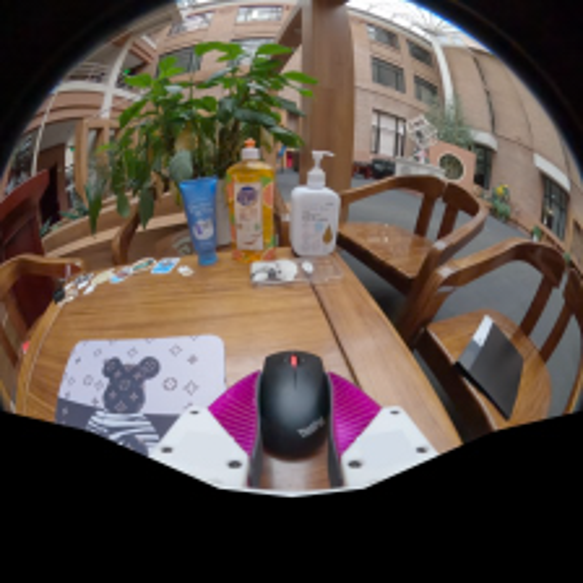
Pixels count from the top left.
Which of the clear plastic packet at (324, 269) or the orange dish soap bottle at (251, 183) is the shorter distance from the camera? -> The orange dish soap bottle
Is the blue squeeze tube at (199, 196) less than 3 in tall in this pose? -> Nope
